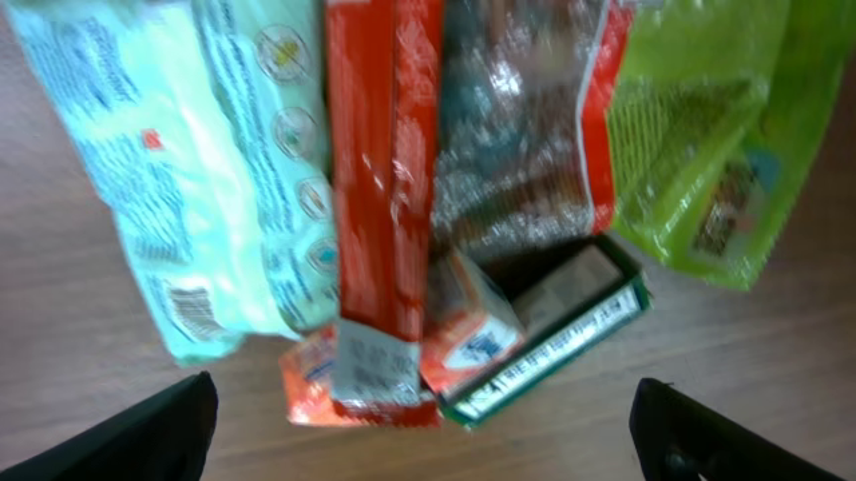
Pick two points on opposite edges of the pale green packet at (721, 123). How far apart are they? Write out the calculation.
Real size ≈ 6.1 cm
Endpoints: (616, 92), (814, 152)
Size in the image = √((814 - 616)² + (152 - 92)²) = 207 px
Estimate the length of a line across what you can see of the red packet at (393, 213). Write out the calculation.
Real size ≈ 2.5 cm
Endpoints: (337, 213), (430, 213)
Size in the image = 430 - 337 = 93 px
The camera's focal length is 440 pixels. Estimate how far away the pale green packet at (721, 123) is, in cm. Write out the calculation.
Depth = focal length · real size / size in the image = 440 · 6.1 / 207 = 13.0 cm
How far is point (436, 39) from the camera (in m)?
0.103
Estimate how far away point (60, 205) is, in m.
0.145
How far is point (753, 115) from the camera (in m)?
0.131
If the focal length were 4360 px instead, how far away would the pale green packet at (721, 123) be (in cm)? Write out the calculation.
Depth = focal length · real size / size in the image = 4360 · 6.1 / 207 = 128.5 cm
